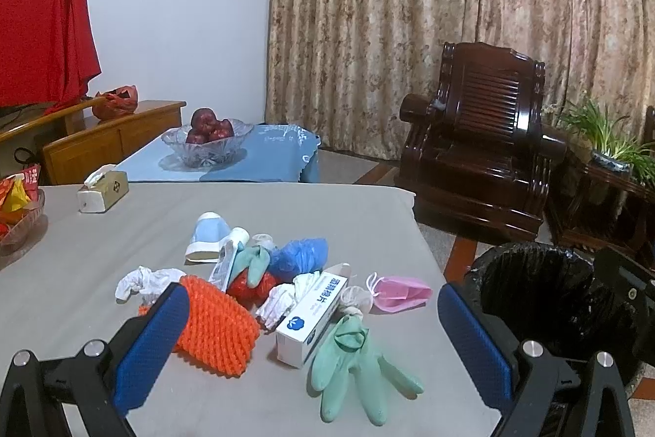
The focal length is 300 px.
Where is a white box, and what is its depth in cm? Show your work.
Location: (312, 316)
Endpoints: (293, 308), (325, 326)
Apparent size = √((325 − 293)² + (326 − 308)²) = 37 px
Real size ≈ 3.7 cm
Depth = focal length × real size ÷ apparent size = 300 × 3.7 ÷ 37 = 30.0 cm
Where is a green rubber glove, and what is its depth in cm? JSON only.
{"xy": [354, 367], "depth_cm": 27.4}
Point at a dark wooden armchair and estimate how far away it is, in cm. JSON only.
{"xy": [480, 146], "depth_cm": 166.5}
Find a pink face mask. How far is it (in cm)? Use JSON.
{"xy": [399, 294], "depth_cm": 35.7}
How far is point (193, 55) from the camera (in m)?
1.844
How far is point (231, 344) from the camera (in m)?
0.264
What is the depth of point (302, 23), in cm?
224.4
